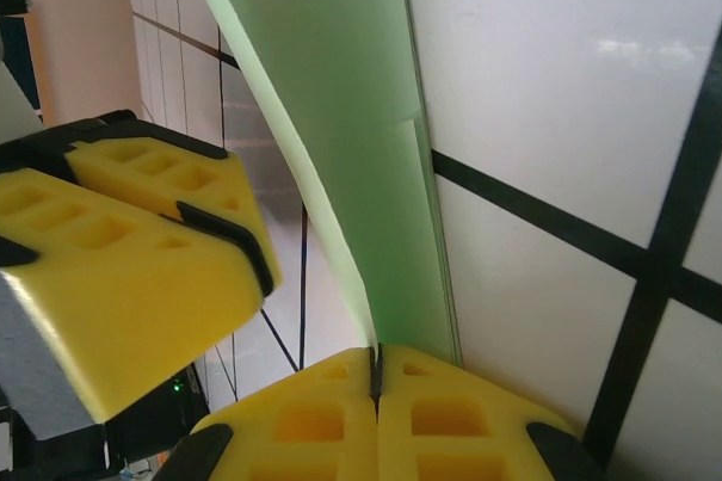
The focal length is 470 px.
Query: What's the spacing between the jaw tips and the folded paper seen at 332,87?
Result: Around 5.6 cm to the folded paper seen at 332,87.
